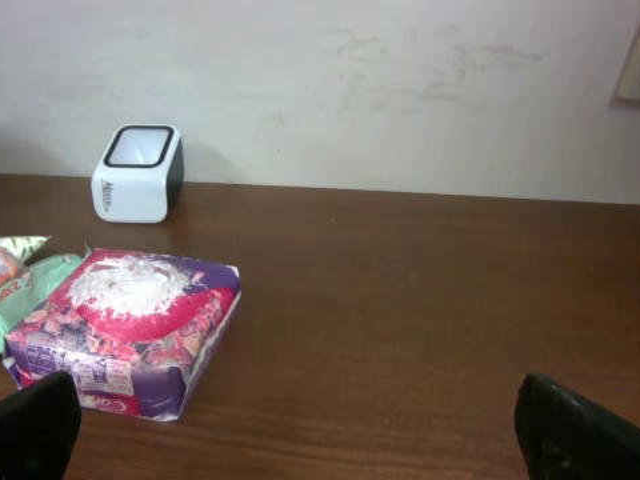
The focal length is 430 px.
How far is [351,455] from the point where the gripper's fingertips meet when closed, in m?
0.203

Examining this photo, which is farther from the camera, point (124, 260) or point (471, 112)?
point (471, 112)

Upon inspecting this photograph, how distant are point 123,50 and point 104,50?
0.086 ft

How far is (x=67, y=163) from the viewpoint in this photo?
63.2 cm

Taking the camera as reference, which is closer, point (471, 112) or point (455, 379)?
point (455, 379)

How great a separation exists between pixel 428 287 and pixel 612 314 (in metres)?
0.163

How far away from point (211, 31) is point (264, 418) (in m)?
0.468

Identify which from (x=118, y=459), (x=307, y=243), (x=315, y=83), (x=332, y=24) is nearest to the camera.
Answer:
(x=118, y=459)

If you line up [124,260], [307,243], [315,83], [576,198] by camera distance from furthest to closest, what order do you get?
[576,198], [315,83], [307,243], [124,260]

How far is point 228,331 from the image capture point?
14.15 inches

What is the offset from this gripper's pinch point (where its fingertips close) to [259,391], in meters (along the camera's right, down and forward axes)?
(-0.037, 0.074, 0.214)

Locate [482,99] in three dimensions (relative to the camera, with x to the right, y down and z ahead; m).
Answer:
(0.205, -0.179, 0.562)

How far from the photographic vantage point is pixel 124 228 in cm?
50.6

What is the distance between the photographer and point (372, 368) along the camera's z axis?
33.4 cm

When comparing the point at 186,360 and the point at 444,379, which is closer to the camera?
the point at 186,360

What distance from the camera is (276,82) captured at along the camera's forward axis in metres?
0.564

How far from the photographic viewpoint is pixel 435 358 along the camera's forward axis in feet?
1.142

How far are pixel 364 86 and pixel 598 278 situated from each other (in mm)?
345

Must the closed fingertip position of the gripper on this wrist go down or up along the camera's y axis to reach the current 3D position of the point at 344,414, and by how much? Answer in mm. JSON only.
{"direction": "down", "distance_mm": 84}

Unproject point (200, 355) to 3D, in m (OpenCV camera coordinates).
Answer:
(-0.079, 0.076, 0.281)

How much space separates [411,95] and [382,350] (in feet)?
1.161

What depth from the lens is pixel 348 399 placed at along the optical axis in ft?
1.007

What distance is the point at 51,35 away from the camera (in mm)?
543

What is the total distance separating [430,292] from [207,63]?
0.401 meters

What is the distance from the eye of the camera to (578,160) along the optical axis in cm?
59.6

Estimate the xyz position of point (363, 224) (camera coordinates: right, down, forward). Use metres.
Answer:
(0.052, -0.019, 0.540)

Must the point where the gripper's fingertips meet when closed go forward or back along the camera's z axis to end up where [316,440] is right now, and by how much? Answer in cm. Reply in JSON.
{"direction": "forward", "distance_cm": 18.2}
